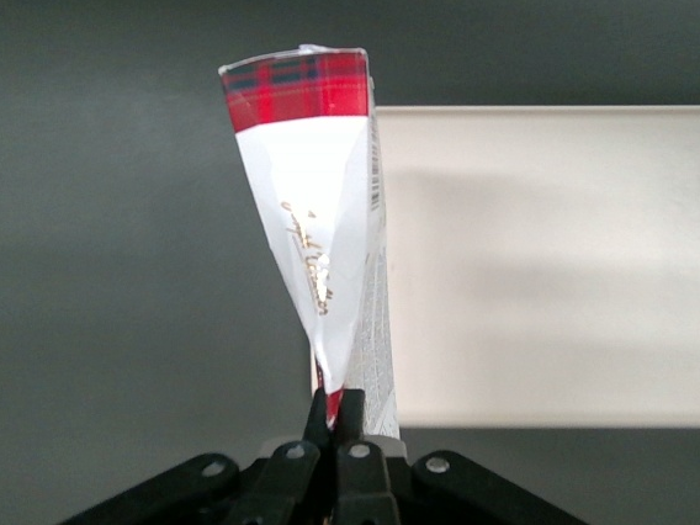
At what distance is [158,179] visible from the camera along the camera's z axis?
15.97 inches

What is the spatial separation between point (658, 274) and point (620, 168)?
9.6 centimetres

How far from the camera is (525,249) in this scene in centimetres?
39.2

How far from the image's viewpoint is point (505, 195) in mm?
386

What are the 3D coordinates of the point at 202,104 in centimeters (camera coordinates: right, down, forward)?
(-12.0, -13.0, 39.3)

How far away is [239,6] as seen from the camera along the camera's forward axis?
0.379m

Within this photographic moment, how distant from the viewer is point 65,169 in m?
0.409

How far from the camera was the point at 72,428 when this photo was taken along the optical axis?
44.8 centimetres

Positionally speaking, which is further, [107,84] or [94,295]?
[94,295]

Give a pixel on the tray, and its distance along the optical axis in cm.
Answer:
(565, 265), 39.2 cm

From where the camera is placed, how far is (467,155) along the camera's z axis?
38.4 centimetres

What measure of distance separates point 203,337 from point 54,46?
26.7 cm

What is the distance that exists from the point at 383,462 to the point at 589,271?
1.120 ft

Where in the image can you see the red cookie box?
(321, 233)

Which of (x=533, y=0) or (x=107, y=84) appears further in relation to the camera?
(x=107, y=84)

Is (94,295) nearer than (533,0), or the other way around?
(533,0)

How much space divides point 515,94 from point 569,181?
83mm

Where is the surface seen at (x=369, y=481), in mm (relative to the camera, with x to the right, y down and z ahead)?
(4, 46, 101)

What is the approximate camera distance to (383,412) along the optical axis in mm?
180
